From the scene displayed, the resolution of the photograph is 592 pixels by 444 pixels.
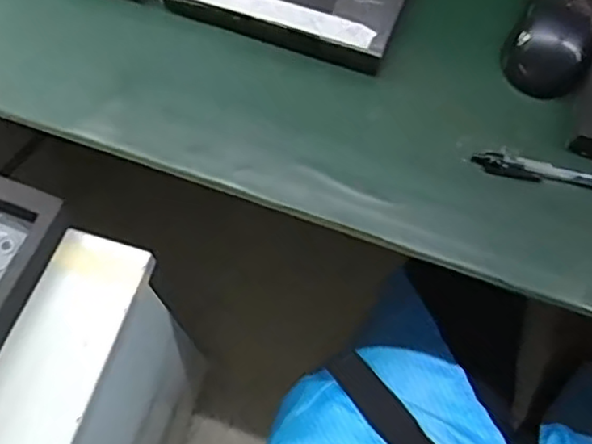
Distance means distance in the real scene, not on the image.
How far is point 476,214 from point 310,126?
0.451ft

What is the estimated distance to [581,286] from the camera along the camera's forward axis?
44.4 cm

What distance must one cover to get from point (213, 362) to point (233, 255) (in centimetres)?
17.8

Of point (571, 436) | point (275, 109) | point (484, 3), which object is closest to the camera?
point (275, 109)

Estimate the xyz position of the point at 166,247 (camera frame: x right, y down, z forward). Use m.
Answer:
(-0.216, 0.041, 1.091)

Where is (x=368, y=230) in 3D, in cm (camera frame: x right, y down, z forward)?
(5.2, 0.6, 46.4)

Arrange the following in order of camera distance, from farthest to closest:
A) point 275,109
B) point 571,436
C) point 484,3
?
point 571,436 > point 484,3 > point 275,109

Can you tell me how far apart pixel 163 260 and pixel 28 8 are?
0.620m

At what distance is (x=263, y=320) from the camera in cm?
110.4

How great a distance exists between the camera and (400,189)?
0.469 meters

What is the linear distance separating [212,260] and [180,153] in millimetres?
627

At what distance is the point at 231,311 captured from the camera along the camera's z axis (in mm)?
1104

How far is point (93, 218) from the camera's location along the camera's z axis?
1.060 metres

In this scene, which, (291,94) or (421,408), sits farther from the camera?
(421,408)

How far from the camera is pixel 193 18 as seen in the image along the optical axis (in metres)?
0.506

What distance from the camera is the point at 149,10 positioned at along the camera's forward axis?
0.513 meters

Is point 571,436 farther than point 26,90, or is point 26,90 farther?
point 571,436

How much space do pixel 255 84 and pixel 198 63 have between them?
0.158 ft

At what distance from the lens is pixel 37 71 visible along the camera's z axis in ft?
1.658

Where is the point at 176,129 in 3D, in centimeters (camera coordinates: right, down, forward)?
(-8.9, -6.9, 47.9)

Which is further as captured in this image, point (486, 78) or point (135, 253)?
point (135, 253)

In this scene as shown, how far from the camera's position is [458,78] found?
19.75 inches

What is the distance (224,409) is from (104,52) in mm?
733
